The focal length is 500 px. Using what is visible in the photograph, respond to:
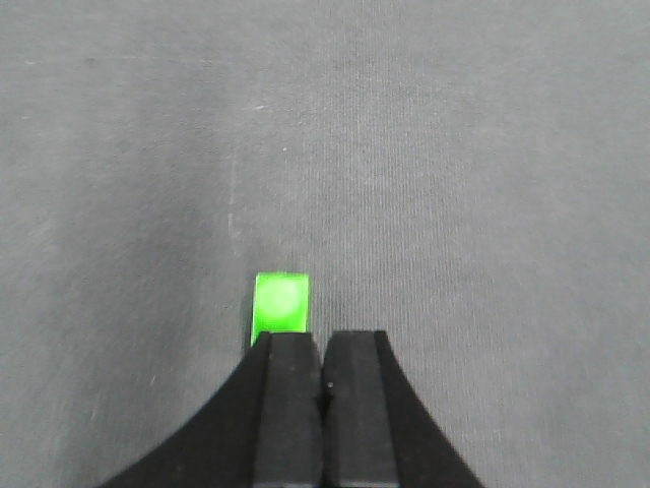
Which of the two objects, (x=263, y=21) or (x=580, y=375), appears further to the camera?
(x=263, y=21)

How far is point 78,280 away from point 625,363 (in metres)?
0.351

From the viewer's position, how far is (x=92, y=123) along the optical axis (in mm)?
361

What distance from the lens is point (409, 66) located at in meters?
0.372

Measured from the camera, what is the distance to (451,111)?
36.2 centimetres

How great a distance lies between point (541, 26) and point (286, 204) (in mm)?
236

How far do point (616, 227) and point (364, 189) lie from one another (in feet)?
0.559

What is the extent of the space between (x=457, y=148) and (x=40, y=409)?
0.318 metres

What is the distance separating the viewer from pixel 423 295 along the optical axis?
12.86 inches

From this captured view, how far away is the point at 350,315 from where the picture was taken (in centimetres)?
32.4

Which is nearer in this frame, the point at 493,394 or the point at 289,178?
the point at 493,394

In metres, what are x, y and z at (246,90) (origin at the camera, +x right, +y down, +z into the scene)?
(-0.049, -0.095, 0.367)

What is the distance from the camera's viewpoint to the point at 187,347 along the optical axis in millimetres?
318

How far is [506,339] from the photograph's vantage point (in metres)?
0.319

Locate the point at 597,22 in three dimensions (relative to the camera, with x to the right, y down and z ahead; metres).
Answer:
(0.215, -0.150, 0.382)

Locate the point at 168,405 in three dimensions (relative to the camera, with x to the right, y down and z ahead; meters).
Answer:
(-0.088, 0.112, 0.308)

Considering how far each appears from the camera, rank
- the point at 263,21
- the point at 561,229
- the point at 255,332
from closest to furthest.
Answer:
the point at 255,332 → the point at 561,229 → the point at 263,21

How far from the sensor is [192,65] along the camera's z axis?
373 millimetres

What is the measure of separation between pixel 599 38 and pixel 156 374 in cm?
39.3

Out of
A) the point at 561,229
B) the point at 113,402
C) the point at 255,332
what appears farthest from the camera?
the point at 561,229

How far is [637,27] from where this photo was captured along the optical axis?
0.380 m

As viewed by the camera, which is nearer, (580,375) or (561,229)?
(580,375)

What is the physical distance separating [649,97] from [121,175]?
380 millimetres
